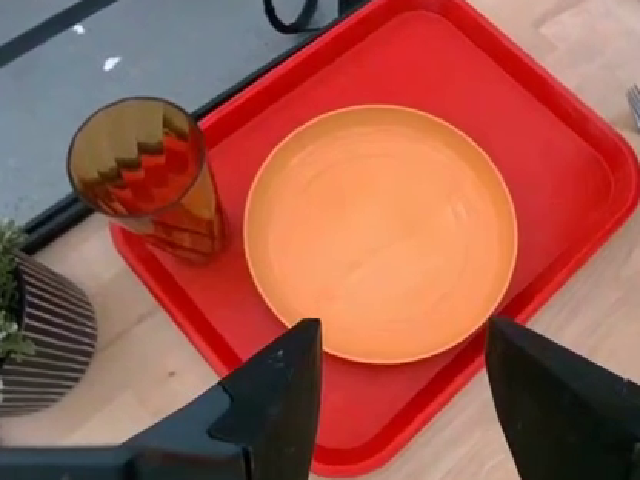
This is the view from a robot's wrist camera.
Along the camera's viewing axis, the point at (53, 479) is 35 millimetres out.
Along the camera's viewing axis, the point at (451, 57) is 549 millimetres out.
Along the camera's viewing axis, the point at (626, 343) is 444 millimetres out.
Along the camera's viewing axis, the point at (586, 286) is 463 millimetres out.
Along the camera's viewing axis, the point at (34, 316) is 355 millimetres out.
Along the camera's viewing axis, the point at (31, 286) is 359 millimetres out.
